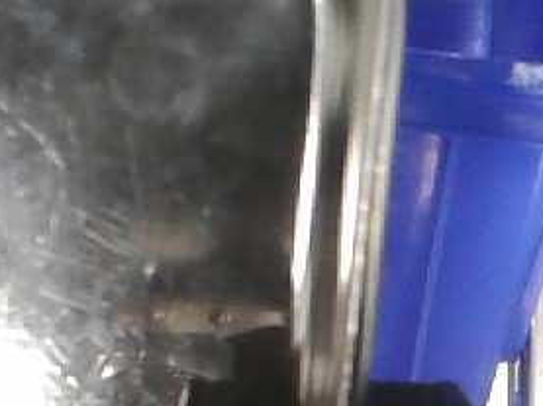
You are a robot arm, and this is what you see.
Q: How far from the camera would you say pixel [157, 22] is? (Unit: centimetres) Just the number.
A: 14.6
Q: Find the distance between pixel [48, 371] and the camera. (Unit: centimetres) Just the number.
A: 16.0
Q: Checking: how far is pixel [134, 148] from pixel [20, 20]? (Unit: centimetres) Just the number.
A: 2.6
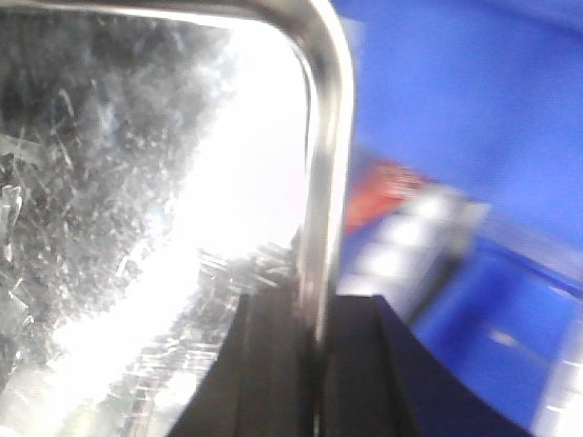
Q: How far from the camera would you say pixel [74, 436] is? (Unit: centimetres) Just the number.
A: 16.3
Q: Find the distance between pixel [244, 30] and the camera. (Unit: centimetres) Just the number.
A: 13.4
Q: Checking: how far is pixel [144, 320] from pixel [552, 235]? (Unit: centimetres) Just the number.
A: 31.0
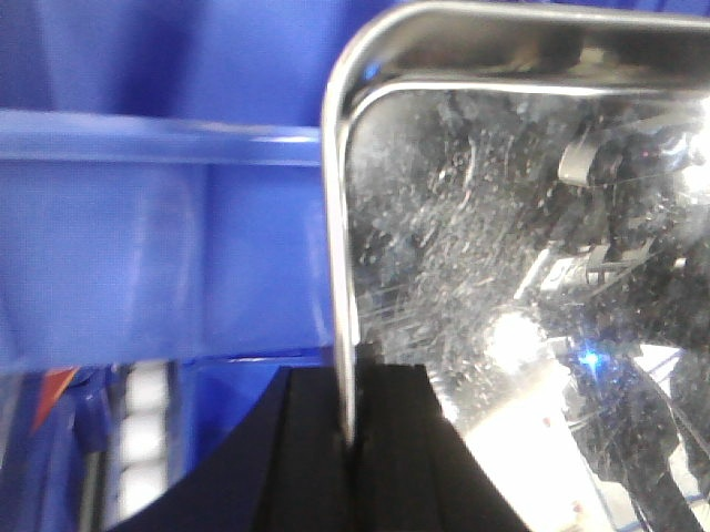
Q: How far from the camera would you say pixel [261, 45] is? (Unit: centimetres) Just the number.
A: 53.8
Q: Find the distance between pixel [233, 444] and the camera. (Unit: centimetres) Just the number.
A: 8.5
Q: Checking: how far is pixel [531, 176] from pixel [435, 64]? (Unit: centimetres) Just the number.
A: 4.9
